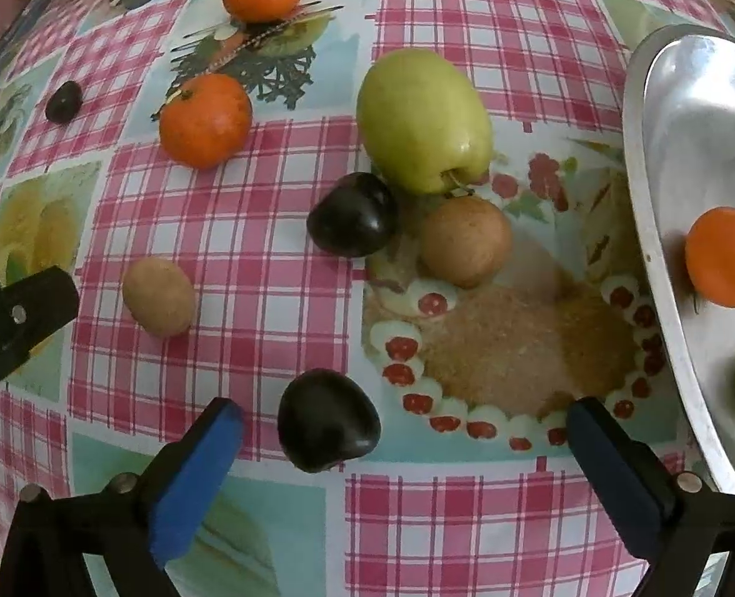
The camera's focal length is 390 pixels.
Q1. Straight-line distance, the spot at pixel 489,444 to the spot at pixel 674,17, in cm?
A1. about 27.0 cm

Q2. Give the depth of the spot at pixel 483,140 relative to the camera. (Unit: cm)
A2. about 9.7 cm

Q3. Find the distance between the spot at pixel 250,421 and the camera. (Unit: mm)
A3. about 116 mm

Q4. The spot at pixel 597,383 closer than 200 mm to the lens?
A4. yep

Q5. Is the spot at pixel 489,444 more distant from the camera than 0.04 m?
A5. yep

